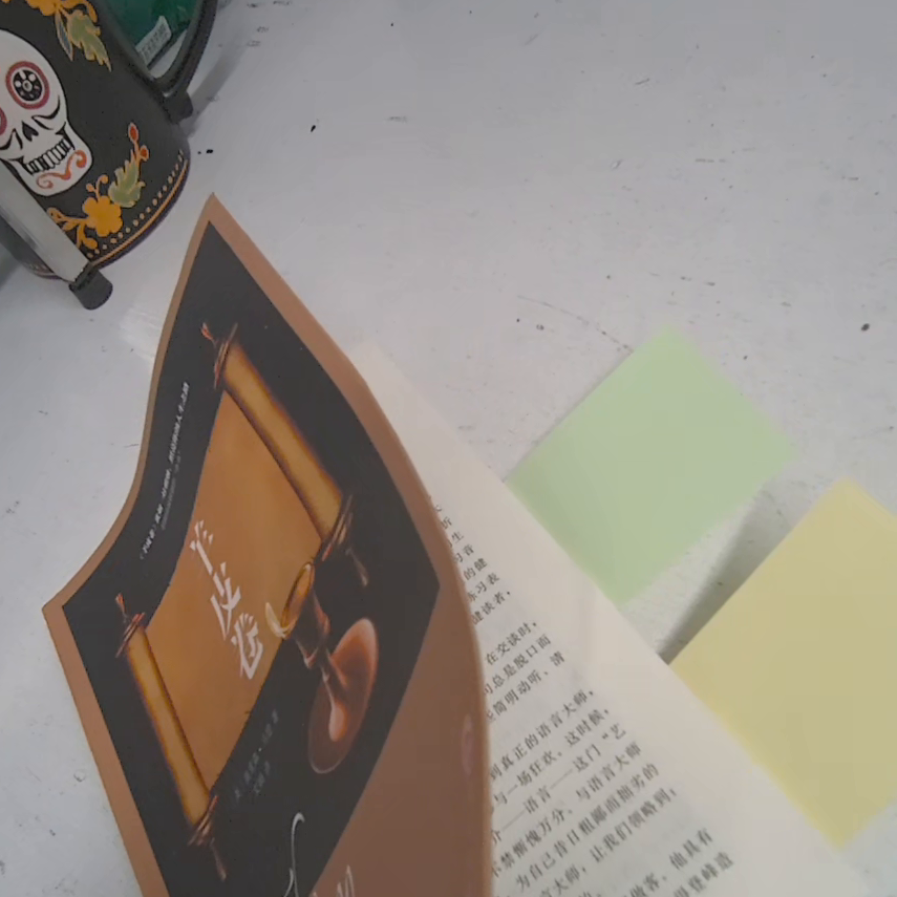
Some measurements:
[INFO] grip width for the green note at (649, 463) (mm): 65
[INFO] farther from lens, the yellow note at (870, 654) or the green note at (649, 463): green note
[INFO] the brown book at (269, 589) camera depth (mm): 192
